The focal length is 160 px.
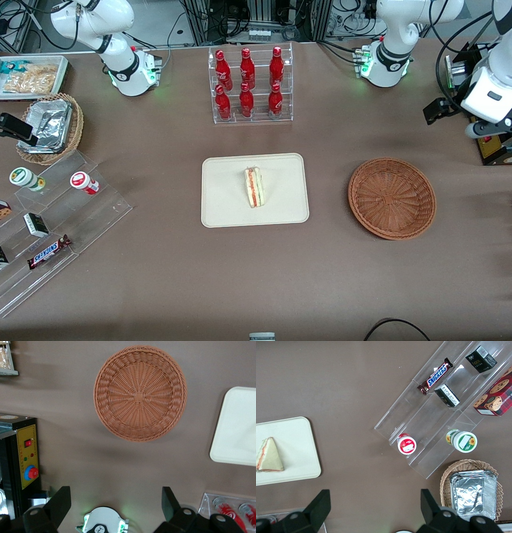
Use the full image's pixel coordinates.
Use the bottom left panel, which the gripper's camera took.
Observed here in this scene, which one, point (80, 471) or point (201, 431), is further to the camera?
point (80, 471)

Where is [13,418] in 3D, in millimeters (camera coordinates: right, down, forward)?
(-400, -70, 532)

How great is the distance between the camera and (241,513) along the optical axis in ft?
2.04

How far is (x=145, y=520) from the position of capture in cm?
69.6

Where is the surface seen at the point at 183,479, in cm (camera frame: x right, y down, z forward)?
(21.8, 16.2, 62.0)

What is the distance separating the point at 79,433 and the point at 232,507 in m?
0.69

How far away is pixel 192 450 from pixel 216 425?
0.391 ft

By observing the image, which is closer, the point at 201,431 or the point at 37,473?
the point at 201,431

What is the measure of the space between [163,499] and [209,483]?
0.57m

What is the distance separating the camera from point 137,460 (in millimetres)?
612

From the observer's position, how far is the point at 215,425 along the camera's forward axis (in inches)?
21.58

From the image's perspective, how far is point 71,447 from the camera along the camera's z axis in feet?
2.04

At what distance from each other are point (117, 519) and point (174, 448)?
38.6cm

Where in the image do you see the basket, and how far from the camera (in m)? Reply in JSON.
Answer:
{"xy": [140, 393], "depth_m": 0.524}

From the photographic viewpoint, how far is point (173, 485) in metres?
0.63

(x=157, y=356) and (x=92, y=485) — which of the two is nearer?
(x=157, y=356)

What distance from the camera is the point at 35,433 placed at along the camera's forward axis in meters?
0.59

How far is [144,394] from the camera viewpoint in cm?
52.4
